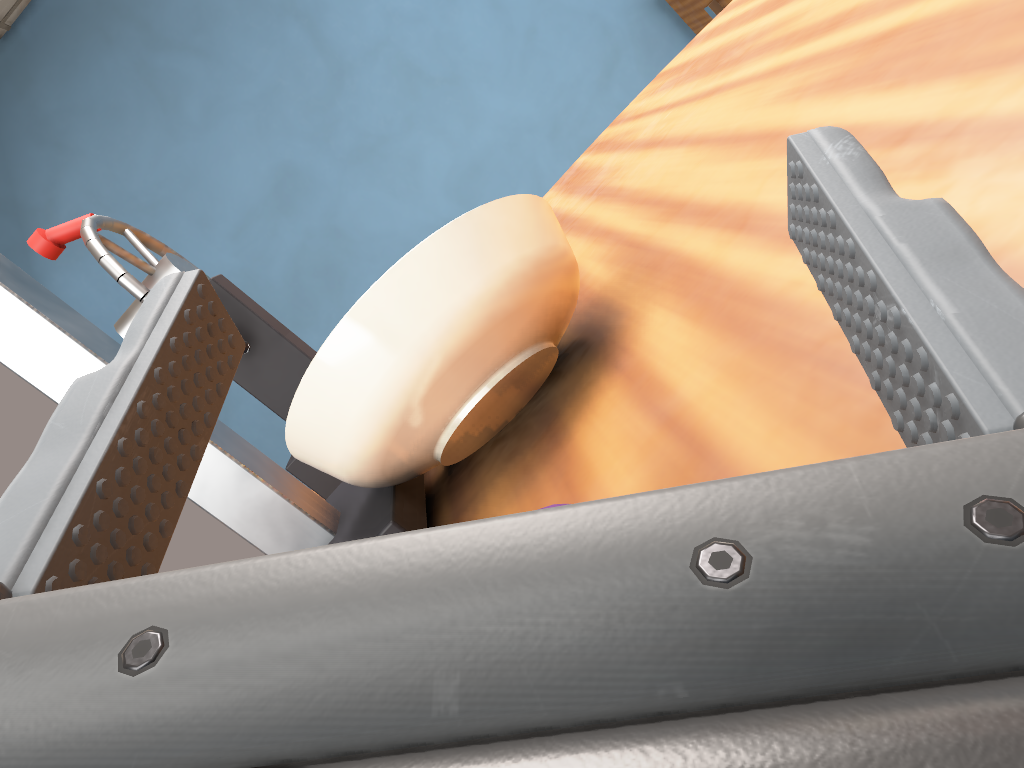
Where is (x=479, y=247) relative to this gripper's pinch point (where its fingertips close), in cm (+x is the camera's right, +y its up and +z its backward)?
(-1.0, 3.4, -19.7)

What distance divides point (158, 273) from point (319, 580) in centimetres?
66.8

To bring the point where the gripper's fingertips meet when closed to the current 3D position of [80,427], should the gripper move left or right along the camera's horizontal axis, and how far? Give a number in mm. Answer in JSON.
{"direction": "left", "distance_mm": 62}

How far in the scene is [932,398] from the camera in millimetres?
92

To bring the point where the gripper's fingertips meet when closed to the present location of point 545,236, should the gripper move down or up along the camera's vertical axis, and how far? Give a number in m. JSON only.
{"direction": "up", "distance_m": 0.045}

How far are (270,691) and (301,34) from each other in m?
4.061

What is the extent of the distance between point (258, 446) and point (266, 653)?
421.7 centimetres

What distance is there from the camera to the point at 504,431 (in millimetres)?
452

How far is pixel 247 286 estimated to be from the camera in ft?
12.733

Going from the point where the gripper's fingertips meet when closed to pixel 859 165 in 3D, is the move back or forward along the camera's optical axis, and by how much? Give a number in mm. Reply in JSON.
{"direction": "back", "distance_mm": 28}

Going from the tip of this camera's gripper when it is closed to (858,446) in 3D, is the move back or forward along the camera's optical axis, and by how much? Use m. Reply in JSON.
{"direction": "forward", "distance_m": 0.051}

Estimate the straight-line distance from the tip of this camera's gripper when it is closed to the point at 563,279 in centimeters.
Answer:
24.0

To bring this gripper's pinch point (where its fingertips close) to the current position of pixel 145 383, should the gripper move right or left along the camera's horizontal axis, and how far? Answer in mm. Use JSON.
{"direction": "left", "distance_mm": 56}

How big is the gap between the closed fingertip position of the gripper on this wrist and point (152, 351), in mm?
63

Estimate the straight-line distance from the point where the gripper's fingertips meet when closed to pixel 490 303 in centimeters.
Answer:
19.7

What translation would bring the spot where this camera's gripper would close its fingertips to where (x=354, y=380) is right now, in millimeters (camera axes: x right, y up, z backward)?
(-65, -24, -192)

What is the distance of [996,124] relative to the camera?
10.20 inches

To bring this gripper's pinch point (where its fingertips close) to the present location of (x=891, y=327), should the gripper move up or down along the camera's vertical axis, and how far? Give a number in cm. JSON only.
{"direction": "down", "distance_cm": 1.9}

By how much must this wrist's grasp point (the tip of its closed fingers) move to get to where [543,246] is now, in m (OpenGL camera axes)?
(0.019, 0.039, -0.222)

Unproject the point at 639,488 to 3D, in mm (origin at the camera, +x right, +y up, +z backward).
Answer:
(45, -37, -280)
